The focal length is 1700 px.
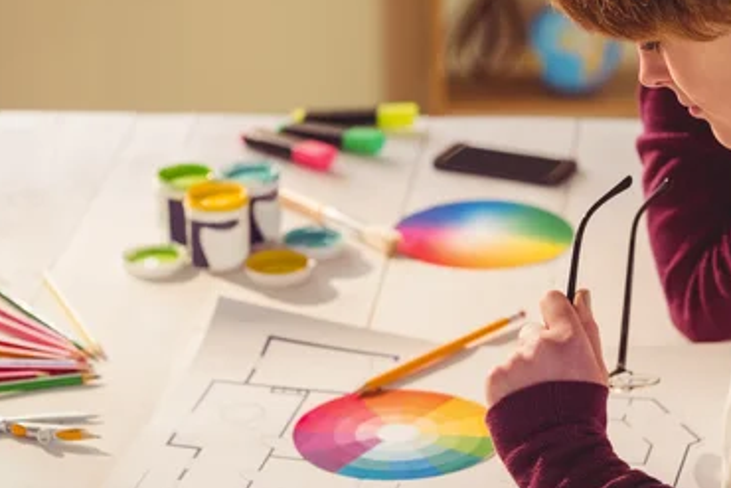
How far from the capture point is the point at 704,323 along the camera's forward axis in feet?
4.62

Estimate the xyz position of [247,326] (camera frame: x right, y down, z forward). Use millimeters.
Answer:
(-100, 71, 1459)

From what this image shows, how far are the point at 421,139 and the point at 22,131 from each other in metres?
0.45

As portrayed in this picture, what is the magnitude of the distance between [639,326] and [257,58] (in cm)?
184

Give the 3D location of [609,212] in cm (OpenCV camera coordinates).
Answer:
(24, -3, 168)

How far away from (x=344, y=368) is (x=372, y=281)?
174mm

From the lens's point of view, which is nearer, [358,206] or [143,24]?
[358,206]

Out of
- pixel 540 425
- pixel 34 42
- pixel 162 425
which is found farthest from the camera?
pixel 34 42

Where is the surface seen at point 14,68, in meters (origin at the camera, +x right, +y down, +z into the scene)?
(-0.61, -0.31, 2.98)

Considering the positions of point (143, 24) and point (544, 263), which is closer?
point (544, 263)

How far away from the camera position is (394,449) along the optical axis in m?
1.27

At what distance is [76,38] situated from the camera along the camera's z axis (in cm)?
303

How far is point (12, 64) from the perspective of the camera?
2.97 m

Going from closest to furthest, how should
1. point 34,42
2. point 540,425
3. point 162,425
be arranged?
point 540,425 → point 162,425 → point 34,42

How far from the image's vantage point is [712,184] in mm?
1425

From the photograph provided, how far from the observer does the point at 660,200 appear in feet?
4.71

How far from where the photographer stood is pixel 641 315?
1.48 metres

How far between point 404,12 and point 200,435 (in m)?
1.99

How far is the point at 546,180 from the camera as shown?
1733 mm

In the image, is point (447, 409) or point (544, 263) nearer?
point (447, 409)

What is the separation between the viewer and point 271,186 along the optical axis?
63.1 inches

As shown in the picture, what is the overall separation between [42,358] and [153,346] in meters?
0.09

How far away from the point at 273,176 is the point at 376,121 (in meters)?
0.29
